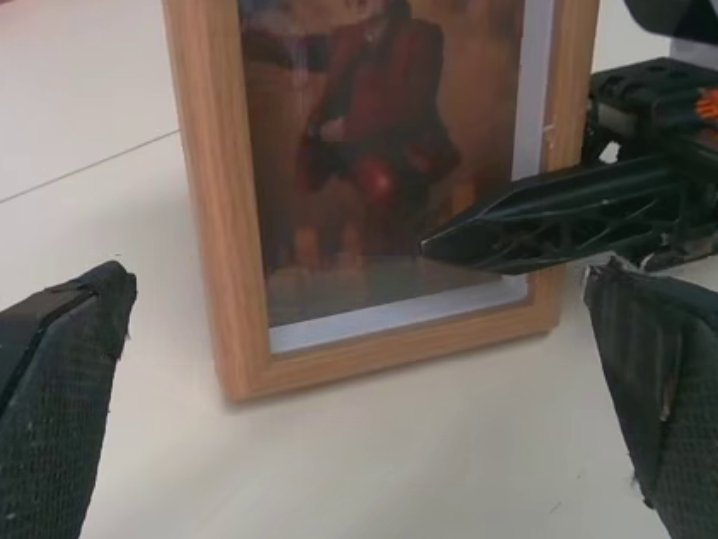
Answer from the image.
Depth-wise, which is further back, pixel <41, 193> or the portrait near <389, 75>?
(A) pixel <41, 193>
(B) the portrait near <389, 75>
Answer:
(A) pixel <41, 193>
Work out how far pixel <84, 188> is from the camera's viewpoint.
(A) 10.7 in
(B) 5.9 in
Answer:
(A) 10.7 in
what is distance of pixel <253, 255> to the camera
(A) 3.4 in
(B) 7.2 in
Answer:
(B) 7.2 in
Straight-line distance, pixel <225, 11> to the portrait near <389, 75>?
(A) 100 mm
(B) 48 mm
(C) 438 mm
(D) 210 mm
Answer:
(B) 48 mm
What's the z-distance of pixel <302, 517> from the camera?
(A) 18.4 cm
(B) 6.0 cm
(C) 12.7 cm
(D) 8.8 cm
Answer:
(A) 18.4 cm
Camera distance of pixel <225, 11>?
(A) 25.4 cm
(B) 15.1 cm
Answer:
(B) 15.1 cm
